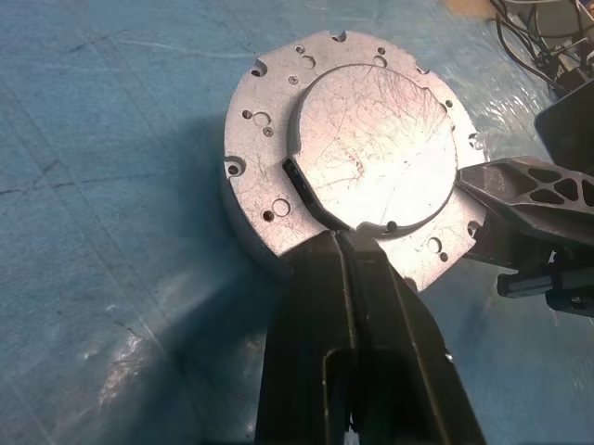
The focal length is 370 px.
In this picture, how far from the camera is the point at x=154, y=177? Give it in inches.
4.6in.
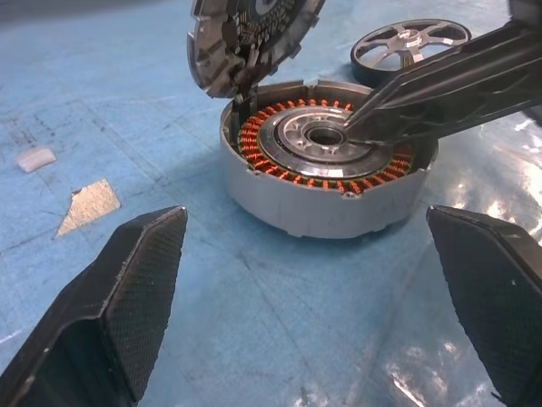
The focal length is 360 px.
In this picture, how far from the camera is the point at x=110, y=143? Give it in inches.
7.8in.
